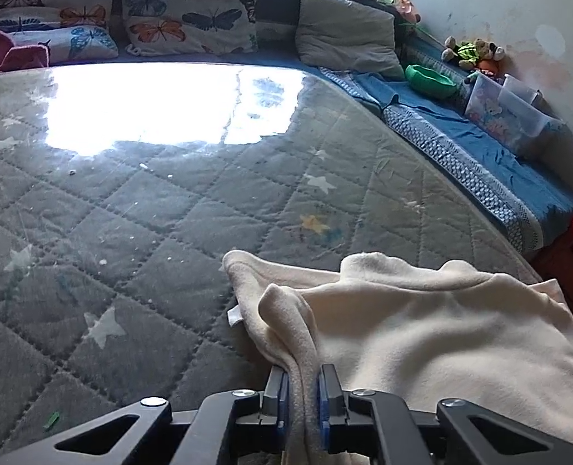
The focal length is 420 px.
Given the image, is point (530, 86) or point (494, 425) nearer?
point (494, 425)

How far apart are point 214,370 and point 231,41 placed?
69.42 inches

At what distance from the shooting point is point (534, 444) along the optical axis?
6.8cm

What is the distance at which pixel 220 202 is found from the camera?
11.60 inches

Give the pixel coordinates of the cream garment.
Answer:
(439, 329)

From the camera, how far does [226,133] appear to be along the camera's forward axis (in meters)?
0.379

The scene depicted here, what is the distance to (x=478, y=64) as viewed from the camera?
1909mm

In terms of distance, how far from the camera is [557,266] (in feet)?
4.775

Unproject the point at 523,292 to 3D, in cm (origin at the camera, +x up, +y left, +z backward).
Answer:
(-4.0, -17.2, -26.2)

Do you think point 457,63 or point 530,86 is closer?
point 530,86

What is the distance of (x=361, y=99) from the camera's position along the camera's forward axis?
1.617 metres

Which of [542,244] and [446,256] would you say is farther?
[542,244]

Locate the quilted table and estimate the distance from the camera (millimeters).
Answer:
(78, 246), 225 millimeters

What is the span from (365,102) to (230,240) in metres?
1.500

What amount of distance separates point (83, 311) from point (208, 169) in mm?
163

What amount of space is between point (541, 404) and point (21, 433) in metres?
0.261

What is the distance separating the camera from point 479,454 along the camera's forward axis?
65mm

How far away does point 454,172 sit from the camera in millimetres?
1426

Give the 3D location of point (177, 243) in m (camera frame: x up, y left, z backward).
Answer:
(-0.006, 0.068, -0.251)
